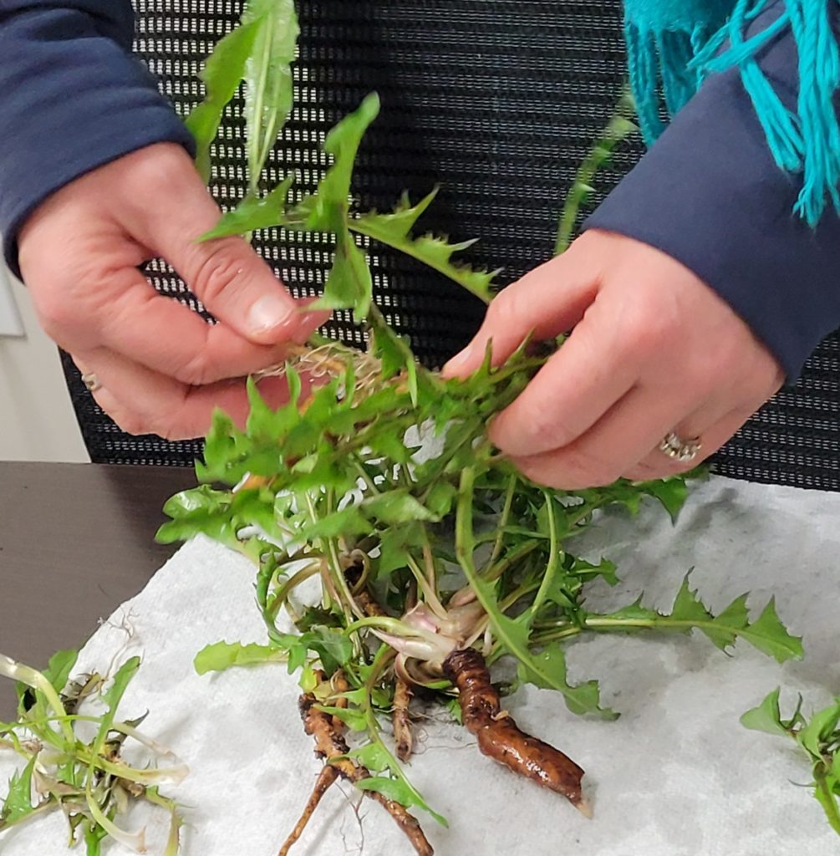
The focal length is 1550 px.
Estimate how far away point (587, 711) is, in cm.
49.2
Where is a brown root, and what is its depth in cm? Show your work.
Location: (506, 730)
Edges: (445, 660), (588, 816)
Apparent span = sqrt((588 - 445)^2 + (816 - 660)^2) = 212 px
Actual span ≈ 6.5 cm
Distance from the camera = focal length * actual span / apparent span = 1550 * 6.5 / 212 = 47.5 cm
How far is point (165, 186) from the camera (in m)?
0.444
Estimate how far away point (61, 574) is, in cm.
60.6
